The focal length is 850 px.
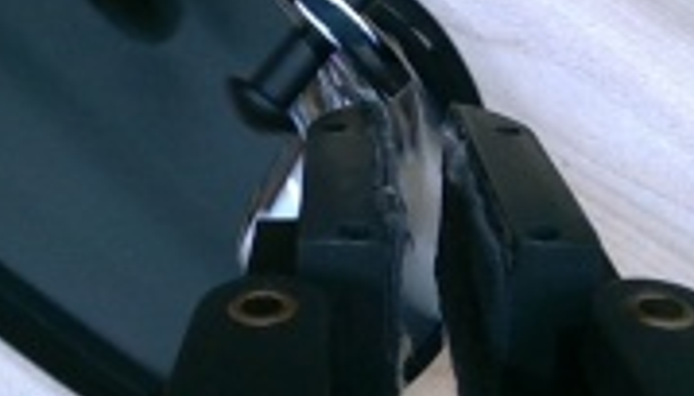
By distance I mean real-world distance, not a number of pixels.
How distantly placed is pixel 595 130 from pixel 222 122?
0.402 feet

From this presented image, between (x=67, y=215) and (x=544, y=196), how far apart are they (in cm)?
21.9

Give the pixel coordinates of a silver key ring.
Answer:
(350,48)

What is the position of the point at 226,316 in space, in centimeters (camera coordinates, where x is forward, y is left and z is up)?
(7.4, 1.0, -1.0)

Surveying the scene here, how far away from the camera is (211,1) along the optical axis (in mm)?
276

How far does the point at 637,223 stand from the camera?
0.277 meters

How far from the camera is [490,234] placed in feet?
0.279

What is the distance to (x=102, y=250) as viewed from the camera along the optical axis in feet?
0.903

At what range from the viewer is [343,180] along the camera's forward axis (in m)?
0.092

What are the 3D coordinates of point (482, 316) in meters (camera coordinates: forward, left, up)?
(0.086, -0.014, -0.012)

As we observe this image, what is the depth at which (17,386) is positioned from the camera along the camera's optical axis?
0.903 ft

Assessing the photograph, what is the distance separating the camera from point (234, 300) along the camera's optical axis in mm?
76

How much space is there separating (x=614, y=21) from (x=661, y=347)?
0.758ft

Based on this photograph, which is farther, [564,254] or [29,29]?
[29,29]

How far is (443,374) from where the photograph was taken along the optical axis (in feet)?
0.901

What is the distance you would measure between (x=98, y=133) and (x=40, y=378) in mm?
81

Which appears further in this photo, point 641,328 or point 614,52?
point 614,52
